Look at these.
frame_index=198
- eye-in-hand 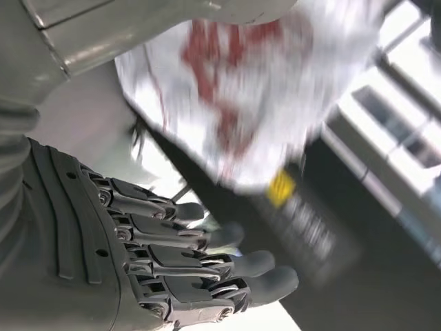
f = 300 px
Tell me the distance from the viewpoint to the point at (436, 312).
25.6 cm.
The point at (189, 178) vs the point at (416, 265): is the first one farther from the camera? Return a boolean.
True
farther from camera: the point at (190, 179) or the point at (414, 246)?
The point at (190, 179).
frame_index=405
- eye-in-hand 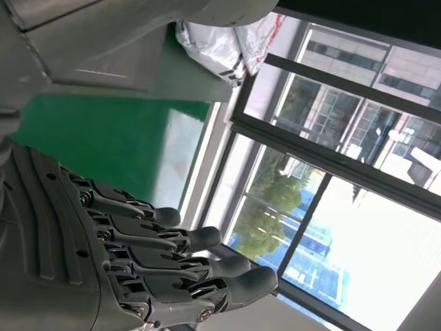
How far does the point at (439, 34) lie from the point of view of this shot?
28.9 cm.
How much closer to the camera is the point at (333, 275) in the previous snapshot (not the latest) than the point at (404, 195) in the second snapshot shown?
237.8 cm.
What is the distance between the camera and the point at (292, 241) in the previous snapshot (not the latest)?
30.3 cm.
